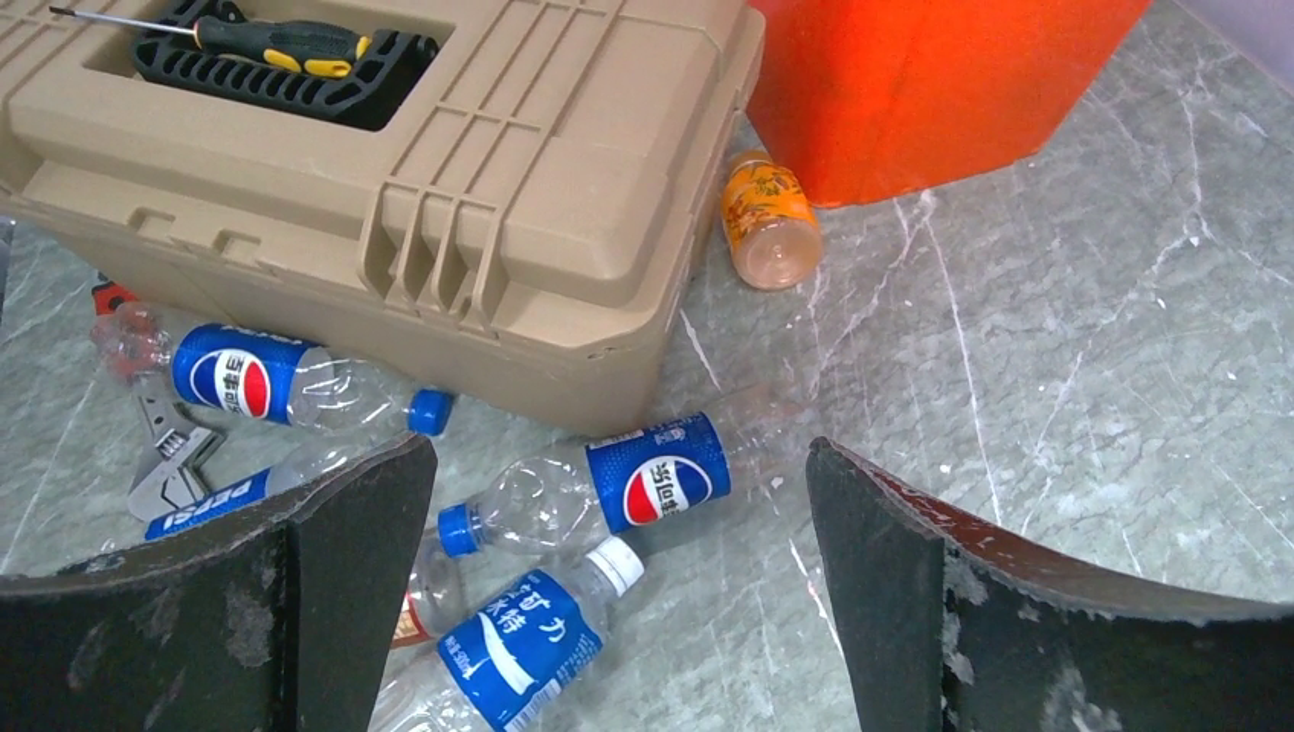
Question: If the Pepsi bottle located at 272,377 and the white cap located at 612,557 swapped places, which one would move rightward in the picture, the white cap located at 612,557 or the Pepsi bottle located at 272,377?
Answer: The Pepsi bottle.

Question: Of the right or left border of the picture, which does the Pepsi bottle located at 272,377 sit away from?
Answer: Right.

